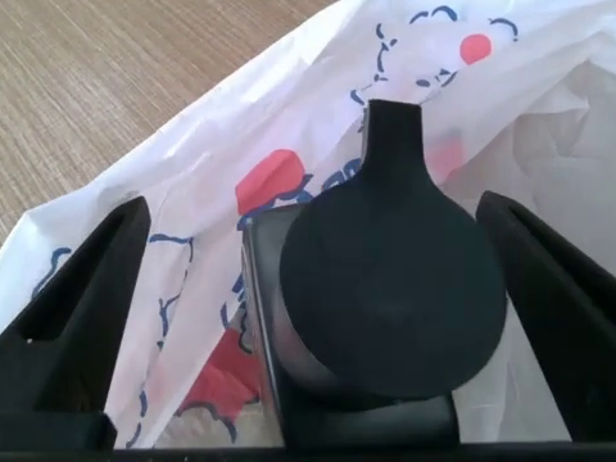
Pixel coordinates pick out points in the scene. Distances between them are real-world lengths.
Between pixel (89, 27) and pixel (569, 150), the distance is 11.2 in.
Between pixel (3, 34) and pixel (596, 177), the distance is 13.4 in.
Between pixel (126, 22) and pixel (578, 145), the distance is 10.6 in.
